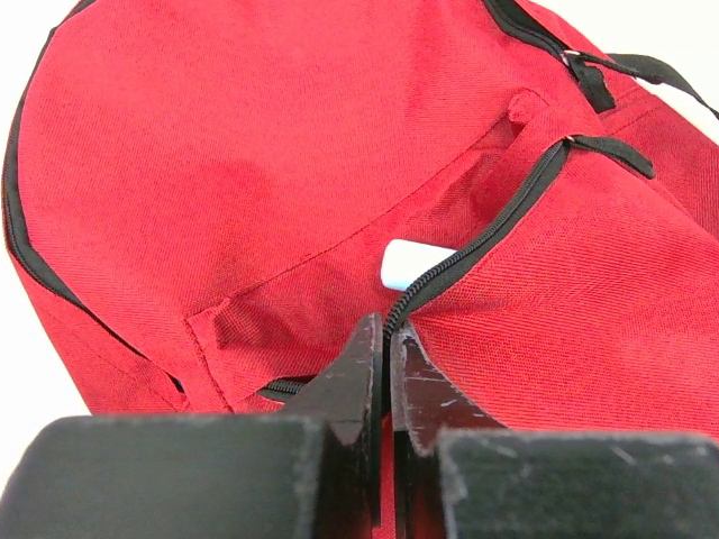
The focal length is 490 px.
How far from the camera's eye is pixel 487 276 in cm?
16.4

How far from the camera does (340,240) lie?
0.252 m

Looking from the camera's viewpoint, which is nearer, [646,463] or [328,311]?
[646,463]

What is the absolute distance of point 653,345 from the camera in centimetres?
18.2

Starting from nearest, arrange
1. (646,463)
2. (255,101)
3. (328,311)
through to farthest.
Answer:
(646,463), (328,311), (255,101)

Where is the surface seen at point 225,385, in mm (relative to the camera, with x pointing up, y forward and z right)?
(-42, 178, -48)

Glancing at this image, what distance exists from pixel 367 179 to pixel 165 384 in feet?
0.460

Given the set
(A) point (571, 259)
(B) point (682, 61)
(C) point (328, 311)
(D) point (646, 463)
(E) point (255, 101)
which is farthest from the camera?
(B) point (682, 61)

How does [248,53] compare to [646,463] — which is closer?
[646,463]

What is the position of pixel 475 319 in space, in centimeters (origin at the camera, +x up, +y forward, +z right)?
(-1.7, 16.3, 4.0)

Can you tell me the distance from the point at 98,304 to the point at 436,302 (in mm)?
147

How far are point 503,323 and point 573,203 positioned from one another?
0.185 ft

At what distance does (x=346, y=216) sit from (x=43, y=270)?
139 mm

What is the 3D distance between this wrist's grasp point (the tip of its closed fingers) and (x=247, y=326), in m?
0.068

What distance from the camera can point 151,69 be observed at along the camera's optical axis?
0.249 meters

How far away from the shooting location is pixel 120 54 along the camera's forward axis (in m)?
0.246

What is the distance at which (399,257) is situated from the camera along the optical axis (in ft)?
0.744

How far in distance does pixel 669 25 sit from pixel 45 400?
48.8 centimetres

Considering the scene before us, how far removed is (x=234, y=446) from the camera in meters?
0.033

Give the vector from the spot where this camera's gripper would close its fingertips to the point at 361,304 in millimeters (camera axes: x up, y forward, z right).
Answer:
(2, 86, -7)

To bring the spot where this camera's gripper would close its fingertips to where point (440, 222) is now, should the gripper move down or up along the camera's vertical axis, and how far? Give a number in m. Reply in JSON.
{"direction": "up", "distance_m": 0.043}

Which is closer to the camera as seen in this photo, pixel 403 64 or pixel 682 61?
pixel 403 64

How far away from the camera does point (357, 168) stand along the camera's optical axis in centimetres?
25.9

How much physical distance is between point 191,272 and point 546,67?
20.3 centimetres

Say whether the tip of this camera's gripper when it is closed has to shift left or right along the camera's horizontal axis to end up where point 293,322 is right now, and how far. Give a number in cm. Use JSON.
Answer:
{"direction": "left", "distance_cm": 3.8}

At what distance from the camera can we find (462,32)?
0.253 metres

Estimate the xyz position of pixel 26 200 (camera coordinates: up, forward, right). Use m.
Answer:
(0.031, 0.223, -0.149)
